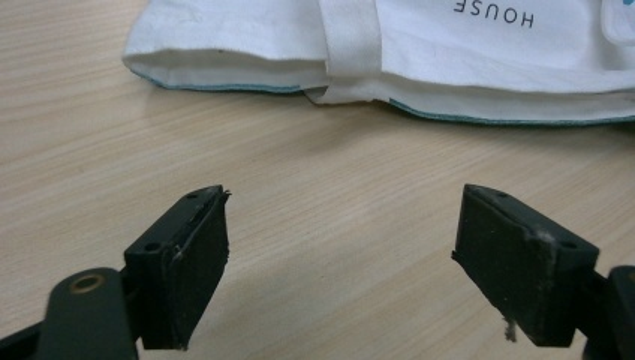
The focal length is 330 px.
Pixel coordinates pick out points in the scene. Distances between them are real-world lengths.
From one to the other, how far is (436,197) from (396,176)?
2.2 cm

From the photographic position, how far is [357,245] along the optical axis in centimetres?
13.9

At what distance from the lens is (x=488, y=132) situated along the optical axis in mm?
181

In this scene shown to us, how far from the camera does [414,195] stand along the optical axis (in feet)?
0.508

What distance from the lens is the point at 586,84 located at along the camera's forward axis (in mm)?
176

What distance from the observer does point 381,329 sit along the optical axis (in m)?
0.123

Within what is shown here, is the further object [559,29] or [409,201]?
[559,29]

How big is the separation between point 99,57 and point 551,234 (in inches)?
8.53

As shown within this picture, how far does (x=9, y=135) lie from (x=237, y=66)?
0.353 feet

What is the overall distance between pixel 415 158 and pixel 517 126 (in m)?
0.071

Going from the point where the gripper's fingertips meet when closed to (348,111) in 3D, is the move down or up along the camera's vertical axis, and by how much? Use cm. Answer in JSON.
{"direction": "up", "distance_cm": 4.5}

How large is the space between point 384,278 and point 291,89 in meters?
0.104

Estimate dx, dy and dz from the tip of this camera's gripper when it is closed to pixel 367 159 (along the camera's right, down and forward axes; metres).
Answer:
(0.015, -0.018, 0.049)

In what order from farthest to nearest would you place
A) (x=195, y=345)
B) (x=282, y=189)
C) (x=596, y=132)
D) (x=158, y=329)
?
(x=596, y=132), (x=282, y=189), (x=195, y=345), (x=158, y=329)

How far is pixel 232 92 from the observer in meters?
0.175

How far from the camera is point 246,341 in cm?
11.6

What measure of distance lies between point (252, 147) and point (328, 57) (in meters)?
0.056

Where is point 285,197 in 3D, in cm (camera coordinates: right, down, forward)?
(-1.5, 0.8, 14.7)

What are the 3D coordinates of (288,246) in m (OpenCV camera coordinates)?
(-0.012, 0.028, 0.135)

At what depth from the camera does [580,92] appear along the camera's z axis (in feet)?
0.564

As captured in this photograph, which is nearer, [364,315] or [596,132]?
[364,315]

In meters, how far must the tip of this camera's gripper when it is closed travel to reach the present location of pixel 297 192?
0.040

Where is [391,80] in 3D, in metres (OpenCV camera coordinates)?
(0.037, -0.050, 0.164)

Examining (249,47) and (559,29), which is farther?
(559,29)

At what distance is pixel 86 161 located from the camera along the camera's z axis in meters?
0.145

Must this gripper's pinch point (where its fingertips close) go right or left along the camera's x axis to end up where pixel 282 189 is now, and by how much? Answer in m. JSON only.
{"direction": "left", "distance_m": 0.026}

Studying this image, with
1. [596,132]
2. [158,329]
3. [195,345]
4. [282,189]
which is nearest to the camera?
[158,329]
